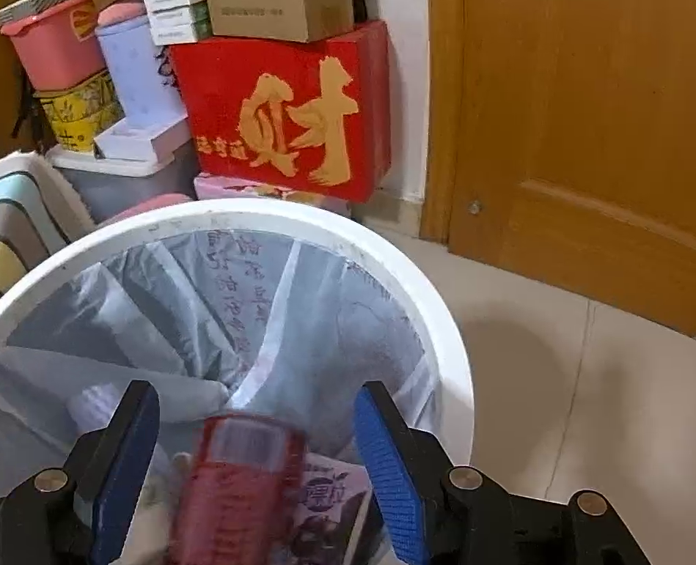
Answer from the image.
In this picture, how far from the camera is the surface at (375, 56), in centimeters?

70.9cm

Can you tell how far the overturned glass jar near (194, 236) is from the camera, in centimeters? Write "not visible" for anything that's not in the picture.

not visible

